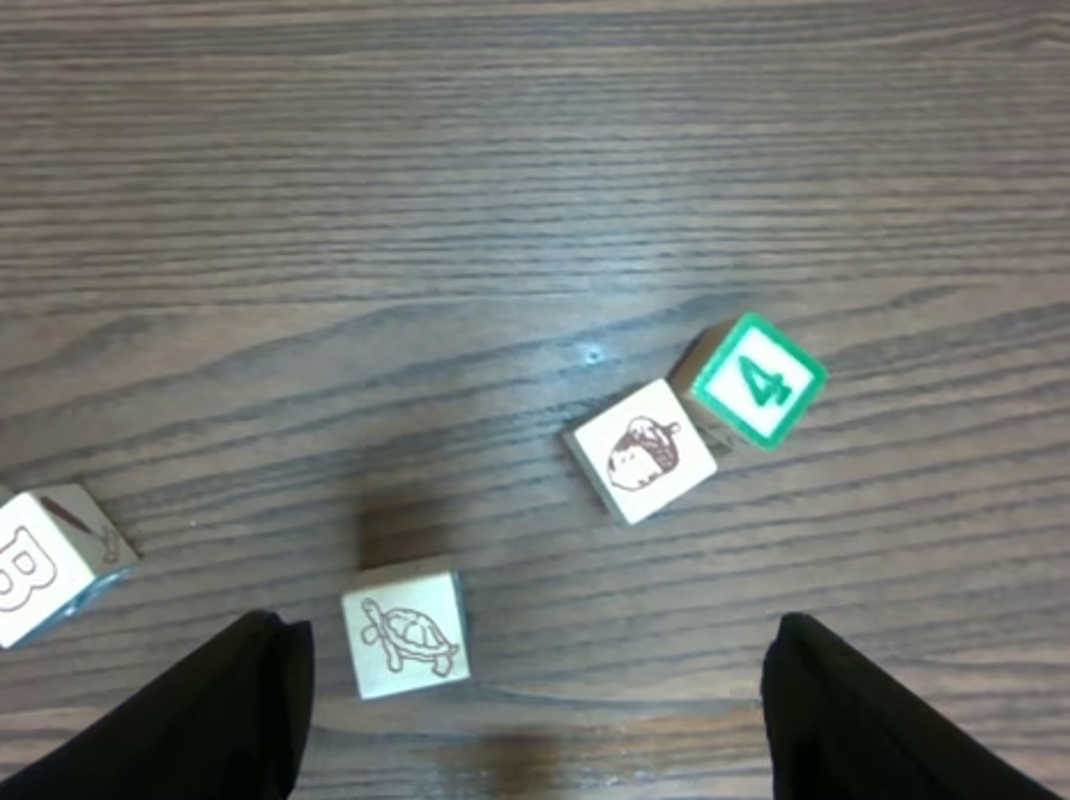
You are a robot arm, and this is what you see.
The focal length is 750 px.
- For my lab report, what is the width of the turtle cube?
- 3.1 centimetres
